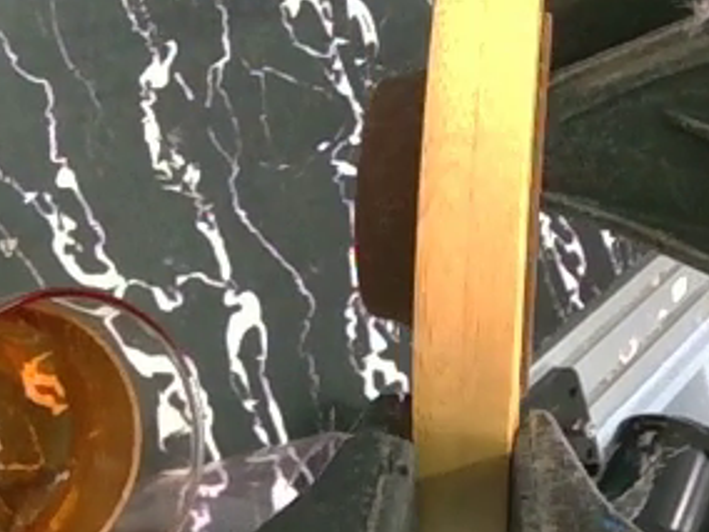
How much is the distance from the surface at x=248, y=233 to the surface at x=572, y=375? Reply in plain English.
The actual distance between the surface at x=248, y=233 and the surface at x=572, y=375 is close to 23.4 centimeters.
whether the surface at x=595, y=278 is farther from the viewer than the surface at x=368, y=6
Reply YES or NO.
YES
Pick the farther one: the surface at x=435, y=513 or the surface at x=248, y=233. Reply in plain English.
When the surface at x=435, y=513 and the surface at x=248, y=233 are compared by camera distance, the farther is the surface at x=248, y=233.
what depth is the surface at x=278, y=300 at
Reply in plain English.
Measured from the camera, the surface at x=278, y=300 is 45.6 centimeters away.
